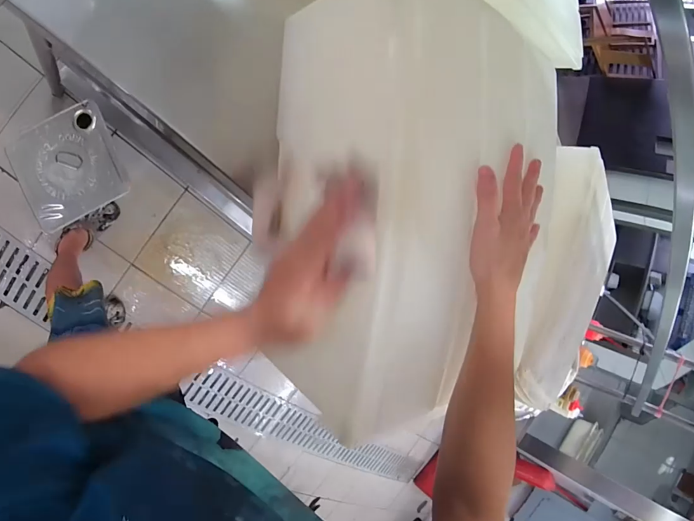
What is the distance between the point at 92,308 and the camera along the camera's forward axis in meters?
0.58

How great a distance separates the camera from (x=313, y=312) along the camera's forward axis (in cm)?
32.0

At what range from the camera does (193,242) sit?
1234 millimetres

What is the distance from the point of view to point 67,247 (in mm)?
877

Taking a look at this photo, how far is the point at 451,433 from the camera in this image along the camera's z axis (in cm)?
35.9

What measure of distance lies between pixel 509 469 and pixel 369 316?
8.58 inches

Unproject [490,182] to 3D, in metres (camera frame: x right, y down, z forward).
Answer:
(0.139, -0.071, 0.350)

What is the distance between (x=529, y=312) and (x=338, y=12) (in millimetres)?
440

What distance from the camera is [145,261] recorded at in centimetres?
113.1

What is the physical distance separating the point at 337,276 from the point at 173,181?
1027 mm

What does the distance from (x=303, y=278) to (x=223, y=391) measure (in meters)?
1.31

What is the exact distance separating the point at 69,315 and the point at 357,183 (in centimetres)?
57.0

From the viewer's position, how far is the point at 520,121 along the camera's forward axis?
1.297 feet

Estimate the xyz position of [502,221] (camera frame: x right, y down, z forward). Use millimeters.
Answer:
(152, -35, 355)

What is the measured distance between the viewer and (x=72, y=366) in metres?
0.25

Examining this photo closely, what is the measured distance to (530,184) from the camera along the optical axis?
15.88 inches

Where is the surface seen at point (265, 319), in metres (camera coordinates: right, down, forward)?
(-0.069, 0.051, 0.327)
